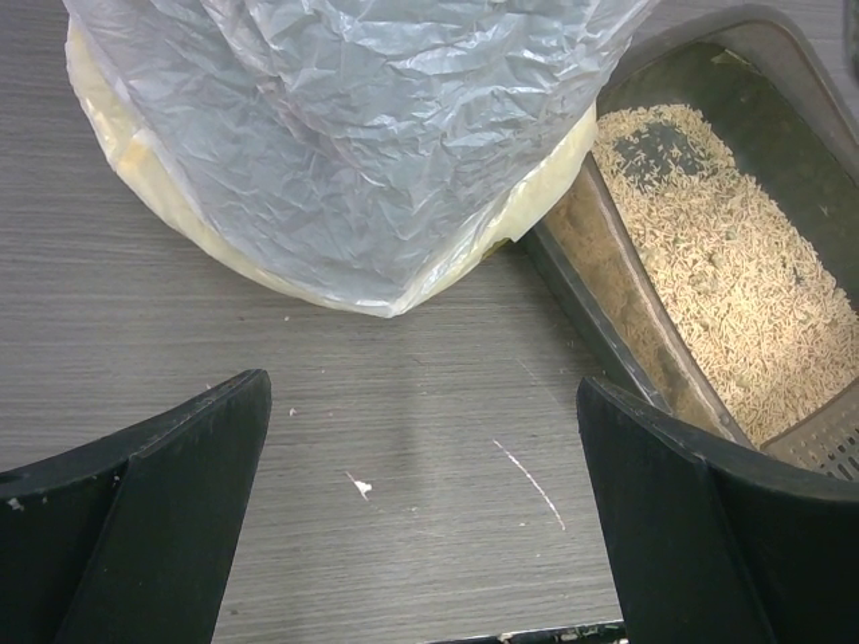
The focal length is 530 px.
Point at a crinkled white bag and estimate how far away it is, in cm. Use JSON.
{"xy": [344, 148], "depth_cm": 16.7}
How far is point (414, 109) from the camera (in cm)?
15.3
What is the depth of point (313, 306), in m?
0.373
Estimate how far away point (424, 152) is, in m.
0.168
